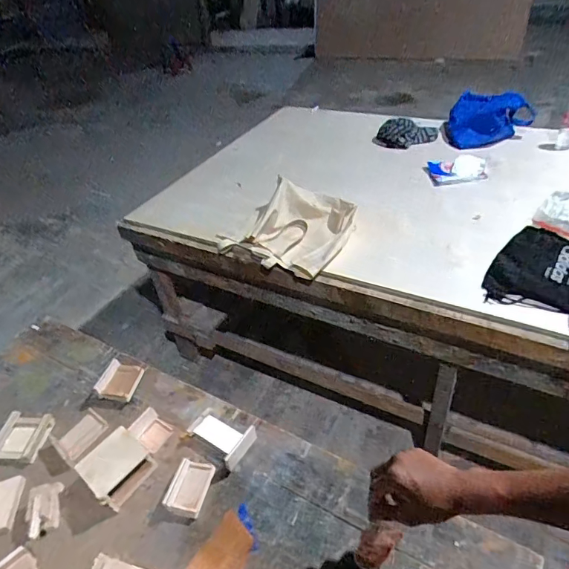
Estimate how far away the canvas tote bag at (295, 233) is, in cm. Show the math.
Endpoints: (220, 236), (319, 272)
Physical span ≈ 32.9 cm
Span in the image = sqrt((319 - 220)^2 + (272 - 236)^2) = 105 px
Focal length ≈ 430 px
Distance from the camera = focal length * physical span / span in the image = 430 * 32.9 / 105 = 134.7 cm
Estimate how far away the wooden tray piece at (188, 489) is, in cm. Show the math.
Endpoints: (198, 461), (177, 514)
Physical span ≈ 10.1 cm
Span in the image = sqrt((198 - 177)^2 + (514 - 461)^2) = 57 px
Distance from the camera = focal length * physical span / span in the image = 430 * 10.1 / 57 = 76.2 cm
